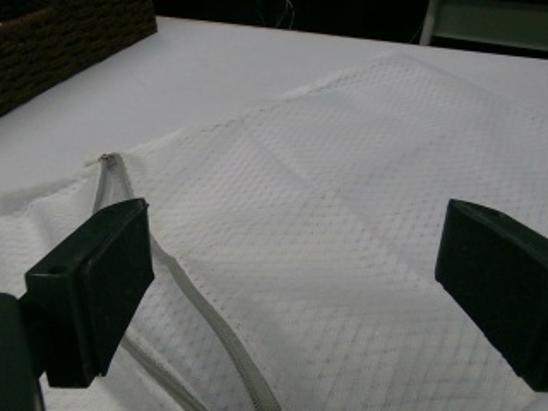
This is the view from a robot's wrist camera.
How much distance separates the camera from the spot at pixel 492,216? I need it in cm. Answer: Close to 8.7 cm.
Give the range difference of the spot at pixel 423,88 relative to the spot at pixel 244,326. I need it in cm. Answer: By about 16.3 cm.
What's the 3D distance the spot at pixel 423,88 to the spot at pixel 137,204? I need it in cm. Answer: About 30.9 cm, straight-line.
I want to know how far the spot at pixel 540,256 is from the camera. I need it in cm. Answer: That's 7.0 cm.
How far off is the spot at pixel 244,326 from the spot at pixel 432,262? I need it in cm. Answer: approx 10.4 cm
